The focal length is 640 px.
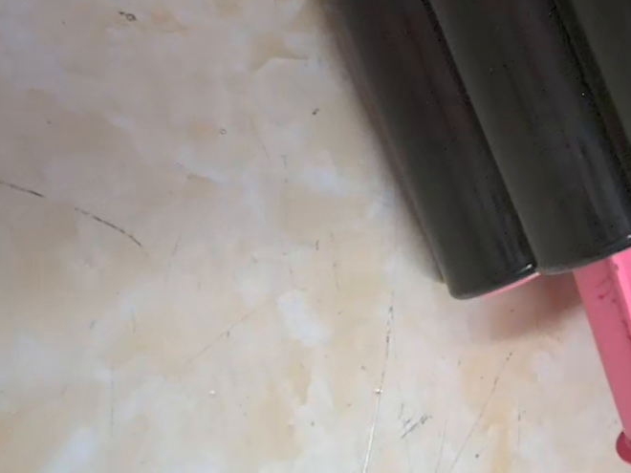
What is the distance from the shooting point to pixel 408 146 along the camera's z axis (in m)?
0.26

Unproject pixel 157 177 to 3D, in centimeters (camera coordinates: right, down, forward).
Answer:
(-5.5, -2.1, 26.0)

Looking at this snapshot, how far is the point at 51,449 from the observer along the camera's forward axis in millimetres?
231

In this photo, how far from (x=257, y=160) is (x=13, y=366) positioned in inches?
4.15

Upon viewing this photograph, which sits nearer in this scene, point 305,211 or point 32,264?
point 32,264

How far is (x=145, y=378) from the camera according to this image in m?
0.24

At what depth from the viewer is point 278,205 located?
275 millimetres

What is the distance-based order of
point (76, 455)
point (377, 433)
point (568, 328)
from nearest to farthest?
point (76, 455)
point (377, 433)
point (568, 328)

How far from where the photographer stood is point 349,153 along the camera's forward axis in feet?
0.96

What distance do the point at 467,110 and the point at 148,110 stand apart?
120 millimetres

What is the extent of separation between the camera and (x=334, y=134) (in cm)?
29.1

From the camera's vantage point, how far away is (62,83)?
0.26m

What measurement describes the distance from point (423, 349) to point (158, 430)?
10.9cm

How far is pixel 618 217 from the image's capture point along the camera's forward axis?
188 mm

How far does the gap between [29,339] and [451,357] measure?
160 mm

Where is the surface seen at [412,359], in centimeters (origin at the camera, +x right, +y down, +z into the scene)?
(4.4, 5.1, 28.2)

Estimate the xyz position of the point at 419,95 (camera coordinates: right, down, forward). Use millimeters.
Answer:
(41, -52, 247)

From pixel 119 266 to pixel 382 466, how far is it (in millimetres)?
124

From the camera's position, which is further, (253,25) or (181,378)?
(253,25)

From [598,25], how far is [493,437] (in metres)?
0.19

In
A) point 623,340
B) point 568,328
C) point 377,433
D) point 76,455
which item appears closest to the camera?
point 623,340

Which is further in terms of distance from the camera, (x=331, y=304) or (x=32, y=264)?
(x=331, y=304)

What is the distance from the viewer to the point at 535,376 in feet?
1.00
